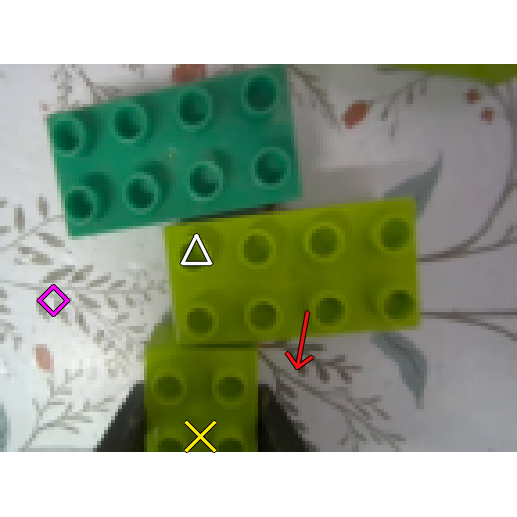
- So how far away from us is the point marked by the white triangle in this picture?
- Around 0.074 metres
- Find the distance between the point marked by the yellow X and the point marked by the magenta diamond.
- Around 0.065 metres
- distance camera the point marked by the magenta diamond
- Around 0.090 metres
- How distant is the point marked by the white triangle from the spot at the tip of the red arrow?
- Around 0.054 metres
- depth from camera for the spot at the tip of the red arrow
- Around 0.103 metres
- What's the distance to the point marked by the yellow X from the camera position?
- Around 0.078 metres
